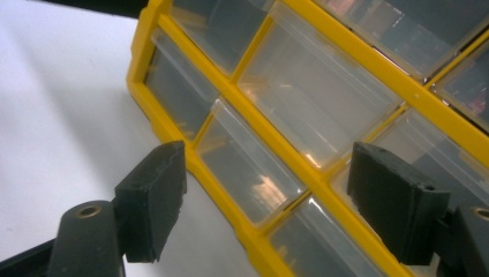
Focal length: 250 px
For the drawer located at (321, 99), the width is 3 inches.
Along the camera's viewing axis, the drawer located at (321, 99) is 8 inches out.
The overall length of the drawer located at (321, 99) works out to 4 inches.
